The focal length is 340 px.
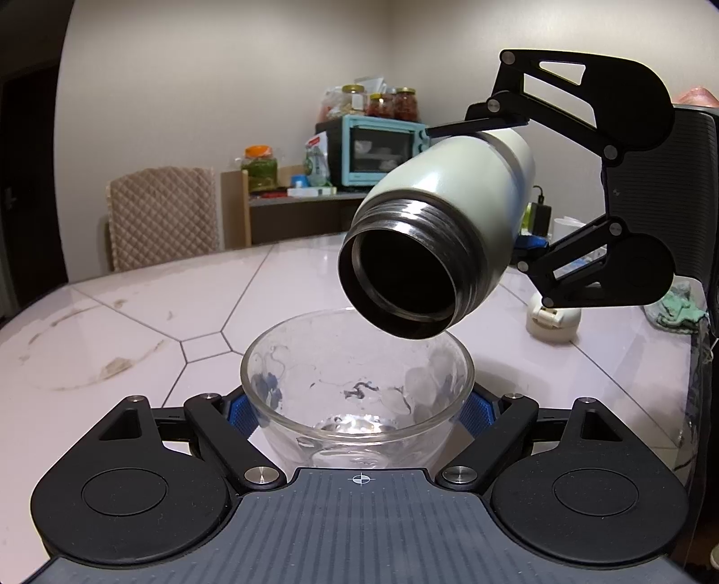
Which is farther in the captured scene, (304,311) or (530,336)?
(304,311)

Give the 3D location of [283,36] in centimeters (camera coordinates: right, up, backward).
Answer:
(-34.6, 114.5, -113.6)

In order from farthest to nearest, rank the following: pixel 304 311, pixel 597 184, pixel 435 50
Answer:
pixel 435 50 > pixel 597 184 > pixel 304 311

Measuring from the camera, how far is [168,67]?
0.939 metres

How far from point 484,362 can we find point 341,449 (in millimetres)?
227

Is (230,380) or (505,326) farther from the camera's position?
(505,326)

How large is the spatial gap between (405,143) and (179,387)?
4.458ft

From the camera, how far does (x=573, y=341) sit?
0.304 metres

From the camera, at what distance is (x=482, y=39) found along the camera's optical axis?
1.006 m

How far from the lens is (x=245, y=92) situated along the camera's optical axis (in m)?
1.154

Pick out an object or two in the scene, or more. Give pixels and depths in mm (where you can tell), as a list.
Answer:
- glass bowl [357, 386]
- quilted chair [164, 215]: 1028 mm
- white marble-tiled table [135, 314]: 345 mm
- capless white bottle [454, 211]: 117 mm

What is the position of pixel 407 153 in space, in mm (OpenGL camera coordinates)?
(196, 616, -1364)

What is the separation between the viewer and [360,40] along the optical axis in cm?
132.2

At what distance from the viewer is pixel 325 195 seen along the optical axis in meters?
1.135

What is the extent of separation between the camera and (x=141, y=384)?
8.92 inches

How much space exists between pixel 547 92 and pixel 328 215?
1.046 metres

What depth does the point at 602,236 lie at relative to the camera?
0.115 m

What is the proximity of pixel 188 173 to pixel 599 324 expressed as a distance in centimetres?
126.0
